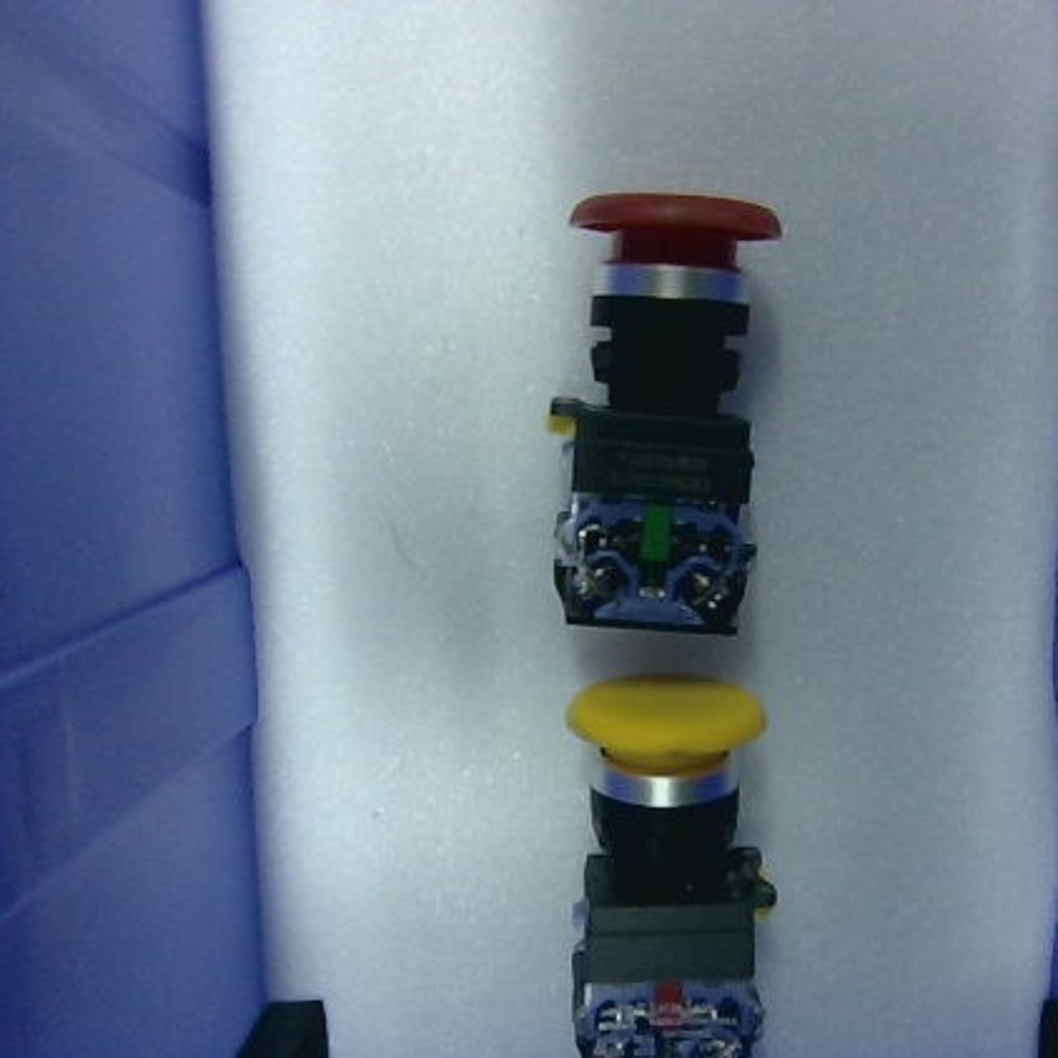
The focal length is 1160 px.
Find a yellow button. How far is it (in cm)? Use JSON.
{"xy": [660, 725], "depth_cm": 21.8}
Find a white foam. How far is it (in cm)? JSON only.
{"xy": [409, 149], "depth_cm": 22.8}
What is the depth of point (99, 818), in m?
0.174
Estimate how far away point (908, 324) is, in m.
0.233
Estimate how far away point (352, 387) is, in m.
0.235
